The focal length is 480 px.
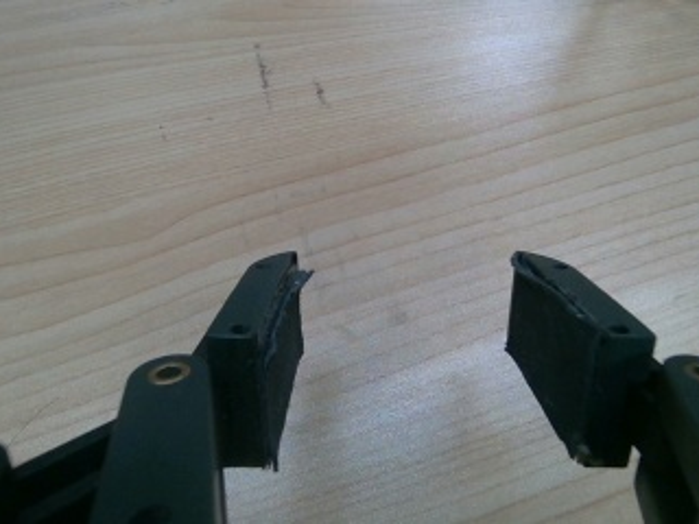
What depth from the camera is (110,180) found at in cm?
17.6

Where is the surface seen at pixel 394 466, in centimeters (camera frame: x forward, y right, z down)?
(12.3, 1.2, 5.3)

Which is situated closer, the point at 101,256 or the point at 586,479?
the point at 586,479

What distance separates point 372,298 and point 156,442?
0.096 meters

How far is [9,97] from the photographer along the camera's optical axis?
20.1cm

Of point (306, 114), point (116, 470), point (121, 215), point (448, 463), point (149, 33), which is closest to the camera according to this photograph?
point (116, 470)

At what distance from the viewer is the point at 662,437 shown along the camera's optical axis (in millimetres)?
66

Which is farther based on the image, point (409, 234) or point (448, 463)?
point (409, 234)

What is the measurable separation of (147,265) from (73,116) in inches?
3.29

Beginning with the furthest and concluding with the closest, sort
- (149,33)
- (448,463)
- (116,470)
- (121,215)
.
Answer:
(149,33) > (121,215) > (448,463) > (116,470)

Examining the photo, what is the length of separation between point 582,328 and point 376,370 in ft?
0.232

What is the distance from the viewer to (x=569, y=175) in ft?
0.551

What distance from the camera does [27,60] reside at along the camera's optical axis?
212 mm

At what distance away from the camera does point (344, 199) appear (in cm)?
16.7

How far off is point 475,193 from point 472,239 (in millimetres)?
19

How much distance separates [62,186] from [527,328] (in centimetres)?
16.8

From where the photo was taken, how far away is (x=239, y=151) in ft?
0.590

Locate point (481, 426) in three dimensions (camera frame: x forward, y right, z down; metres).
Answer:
(0.127, 0.036, 0.045)

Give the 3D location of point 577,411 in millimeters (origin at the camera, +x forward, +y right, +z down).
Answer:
(77, 38, 25)

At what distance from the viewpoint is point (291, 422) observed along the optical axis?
0.427 feet

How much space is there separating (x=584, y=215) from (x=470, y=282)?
0.049 metres

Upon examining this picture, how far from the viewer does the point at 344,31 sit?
0.213 m

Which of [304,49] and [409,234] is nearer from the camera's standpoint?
[409,234]
